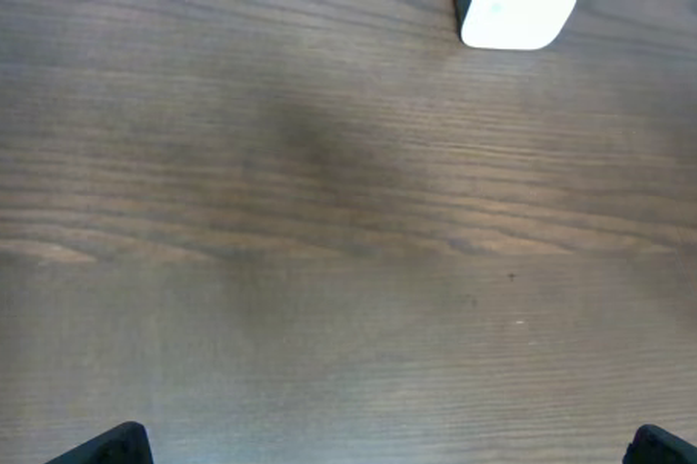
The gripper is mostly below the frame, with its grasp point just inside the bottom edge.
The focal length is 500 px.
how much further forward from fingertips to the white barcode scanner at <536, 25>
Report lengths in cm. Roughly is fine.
39
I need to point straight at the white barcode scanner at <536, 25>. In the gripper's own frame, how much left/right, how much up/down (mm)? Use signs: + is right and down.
124, -79
